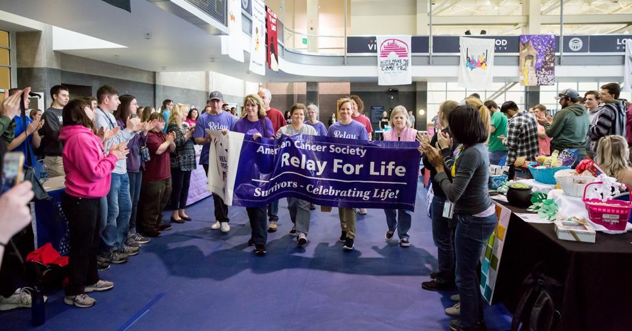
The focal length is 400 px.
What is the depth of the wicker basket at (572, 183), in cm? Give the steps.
Opposite edges: (554, 173), (593, 181)
Real span ≈ 29.0 cm
Apparent span = √((593 - 554)² + (181 - 173)²) = 40 px
Depth = focal length · real span / apparent span = 400 · 29.0 / 40 = 290.0 cm
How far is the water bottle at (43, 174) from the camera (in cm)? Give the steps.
Opposite edges: (43, 163), (43, 185)
Real span ≈ 23.9 cm
Apparent span = 185 - 163 = 22 px
Depth = focal length · real span / apparent span = 400 · 23.9 / 22 = 434.5 cm
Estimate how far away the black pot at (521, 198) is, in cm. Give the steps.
Opposite edges: (506, 195), (531, 195)
Real span ≈ 20.2 cm
Apparent span = 531 - 506 = 25 px
Depth = focal length · real span / apparent span = 400 · 20.2 / 25 = 323.2 cm
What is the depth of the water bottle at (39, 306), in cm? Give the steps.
Opposite edges: (37, 287), (37, 326)
Real span ≈ 27.5 cm
Apparent span = 326 - 287 = 39 px
Depth = focal length · real span / apparent span = 400 · 27.5 / 39 = 282.1 cm
